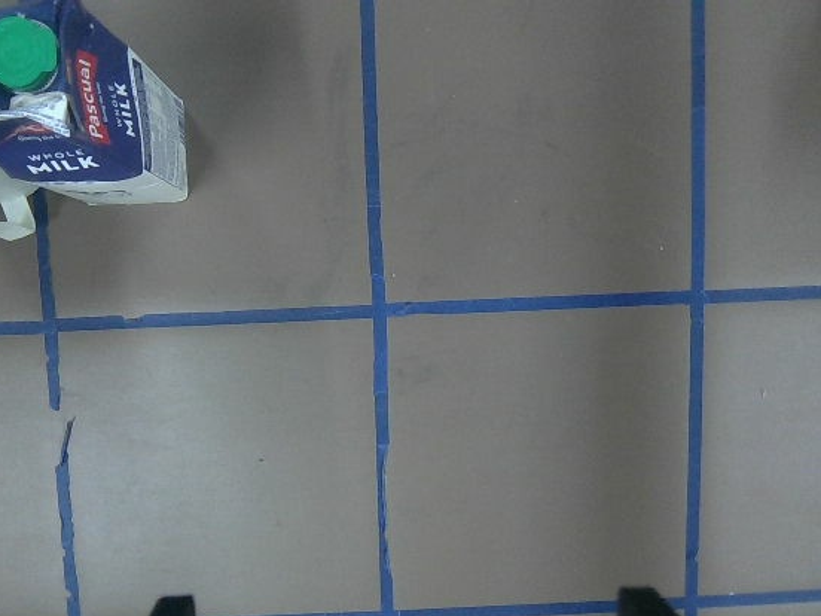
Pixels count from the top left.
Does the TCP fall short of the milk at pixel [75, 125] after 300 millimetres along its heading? nope
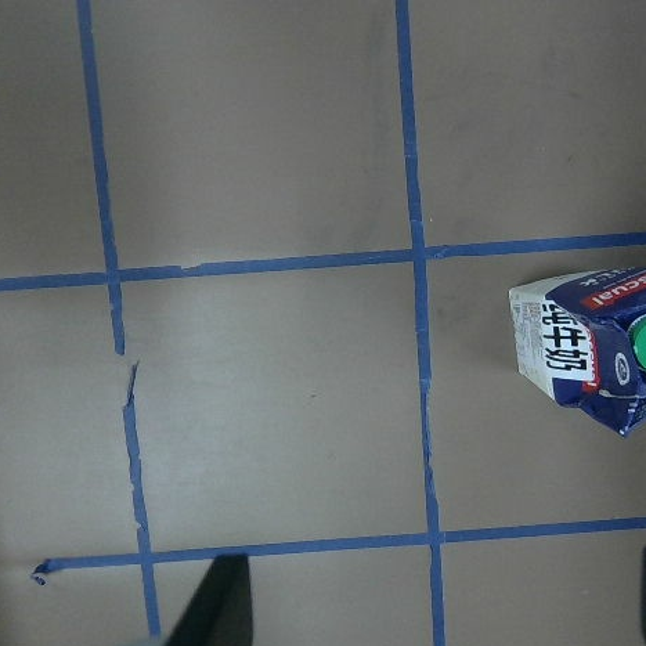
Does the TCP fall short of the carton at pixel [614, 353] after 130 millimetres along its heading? yep
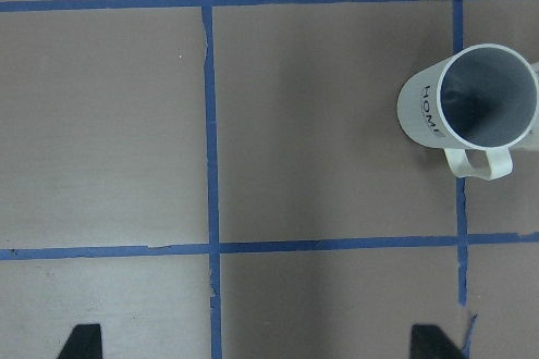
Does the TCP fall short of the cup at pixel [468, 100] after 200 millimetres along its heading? yep
